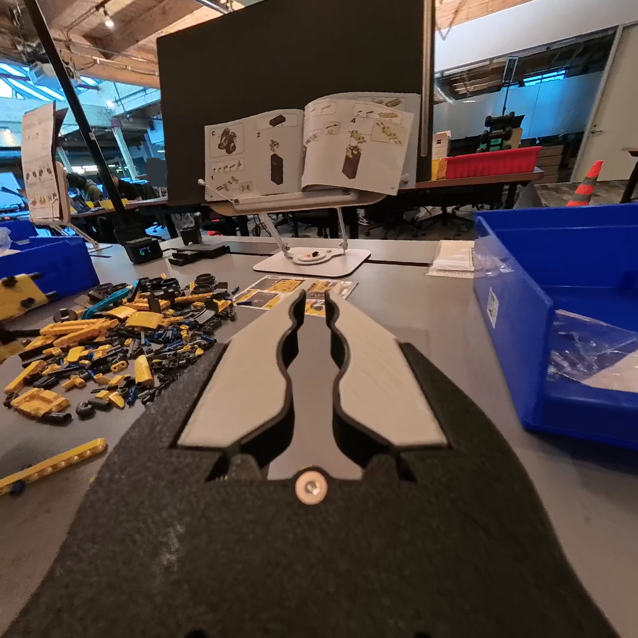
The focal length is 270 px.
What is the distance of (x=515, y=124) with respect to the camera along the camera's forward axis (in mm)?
1691

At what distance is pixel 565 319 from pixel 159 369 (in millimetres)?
450

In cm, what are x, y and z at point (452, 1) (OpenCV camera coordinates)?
(221.9, -528.5, 445.1)

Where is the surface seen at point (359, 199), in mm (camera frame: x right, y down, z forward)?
(65, -191, 427)

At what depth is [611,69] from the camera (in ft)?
14.70

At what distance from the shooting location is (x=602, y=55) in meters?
4.50

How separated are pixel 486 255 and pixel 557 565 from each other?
12.11 inches

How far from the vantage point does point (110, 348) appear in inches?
13.42

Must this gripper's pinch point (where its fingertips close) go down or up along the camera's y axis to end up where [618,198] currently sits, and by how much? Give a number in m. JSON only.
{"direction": "up", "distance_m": 1.644}

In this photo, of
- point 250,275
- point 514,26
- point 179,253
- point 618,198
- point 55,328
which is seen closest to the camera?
point 55,328

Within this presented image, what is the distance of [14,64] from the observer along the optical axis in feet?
14.12

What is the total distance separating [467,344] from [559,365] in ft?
0.24

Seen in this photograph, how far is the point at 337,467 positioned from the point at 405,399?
13.3 cm

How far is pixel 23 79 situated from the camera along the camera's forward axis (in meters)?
4.60

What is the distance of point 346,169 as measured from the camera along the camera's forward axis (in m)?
0.38

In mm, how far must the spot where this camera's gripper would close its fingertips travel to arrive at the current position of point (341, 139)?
335

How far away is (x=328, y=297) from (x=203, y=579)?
0.11 m

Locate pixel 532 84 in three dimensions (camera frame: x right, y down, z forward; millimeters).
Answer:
(3983, -4373, 4986)

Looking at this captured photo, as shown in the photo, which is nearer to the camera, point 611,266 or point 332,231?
point 611,266

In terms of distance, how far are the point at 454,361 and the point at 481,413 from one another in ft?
0.69

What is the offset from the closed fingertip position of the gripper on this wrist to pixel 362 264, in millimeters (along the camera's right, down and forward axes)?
(87, -94, 379)

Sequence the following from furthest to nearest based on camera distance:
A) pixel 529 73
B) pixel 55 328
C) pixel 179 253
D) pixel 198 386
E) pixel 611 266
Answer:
1. pixel 529 73
2. pixel 179 253
3. pixel 55 328
4. pixel 611 266
5. pixel 198 386

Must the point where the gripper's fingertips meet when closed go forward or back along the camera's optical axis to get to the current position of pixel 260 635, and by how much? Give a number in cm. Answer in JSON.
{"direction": "back", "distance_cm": 11.6}

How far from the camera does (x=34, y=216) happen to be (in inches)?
46.54

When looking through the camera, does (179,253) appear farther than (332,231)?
No

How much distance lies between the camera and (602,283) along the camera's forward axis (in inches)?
13.65

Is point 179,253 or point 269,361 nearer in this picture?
point 269,361
